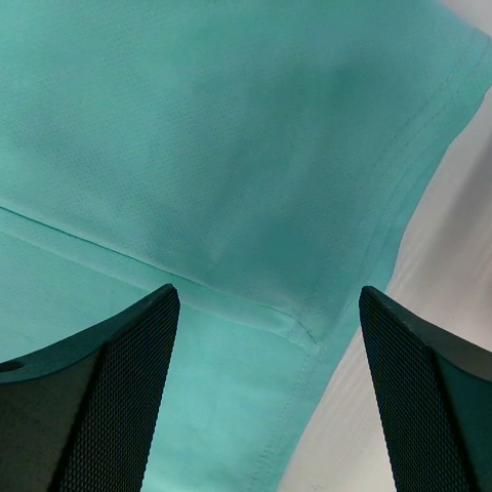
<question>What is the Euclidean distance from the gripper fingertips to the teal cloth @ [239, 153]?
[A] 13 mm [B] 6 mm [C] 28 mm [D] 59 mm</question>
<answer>D</answer>
